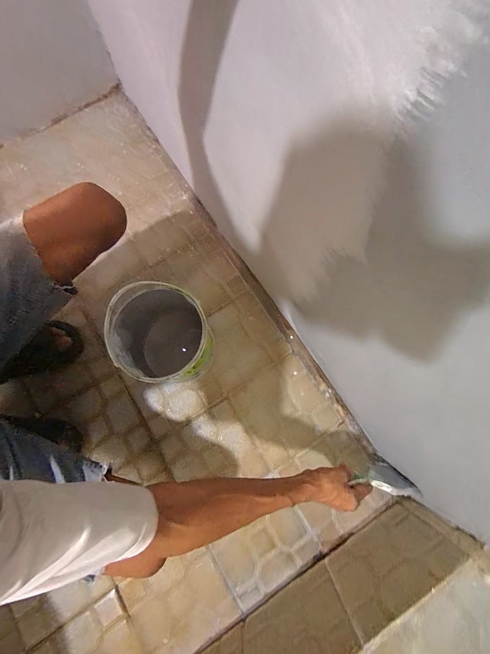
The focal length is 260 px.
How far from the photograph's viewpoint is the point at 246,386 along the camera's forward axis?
2.071 ft

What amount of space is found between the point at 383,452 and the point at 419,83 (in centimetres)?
64.2

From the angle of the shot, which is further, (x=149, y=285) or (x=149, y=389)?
(x=149, y=389)

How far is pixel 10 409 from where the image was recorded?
593 mm

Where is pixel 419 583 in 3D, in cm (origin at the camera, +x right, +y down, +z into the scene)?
(26.3, 38.7, 39.1)

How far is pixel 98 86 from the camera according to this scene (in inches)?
32.95

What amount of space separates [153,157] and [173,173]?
0.289 ft

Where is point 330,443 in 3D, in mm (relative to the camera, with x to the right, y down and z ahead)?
(199, 271, 602)

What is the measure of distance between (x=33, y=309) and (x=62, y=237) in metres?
0.14

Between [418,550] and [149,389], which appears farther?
[149,389]

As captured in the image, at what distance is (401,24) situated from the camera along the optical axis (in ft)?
0.50

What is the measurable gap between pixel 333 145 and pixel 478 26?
11.9cm

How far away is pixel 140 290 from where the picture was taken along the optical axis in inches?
19.66

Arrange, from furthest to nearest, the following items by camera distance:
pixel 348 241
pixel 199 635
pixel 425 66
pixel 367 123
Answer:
pixel 199 635 > pixel 348 241 > pixel 367 123 > pixel 425 66

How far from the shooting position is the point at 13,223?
0.42m

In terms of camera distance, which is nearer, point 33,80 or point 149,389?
point 149,389

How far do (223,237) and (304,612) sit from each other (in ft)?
2.73

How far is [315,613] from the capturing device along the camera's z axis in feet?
1.49

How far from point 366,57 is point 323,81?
0.04 m

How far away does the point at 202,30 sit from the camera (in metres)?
0.38

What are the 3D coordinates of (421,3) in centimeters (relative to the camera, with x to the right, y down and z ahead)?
(9.6, -17.5, 14.0)

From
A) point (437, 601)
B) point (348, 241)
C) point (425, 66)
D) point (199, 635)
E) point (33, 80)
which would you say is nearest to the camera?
point (425, 66)

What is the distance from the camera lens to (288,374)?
0.64m
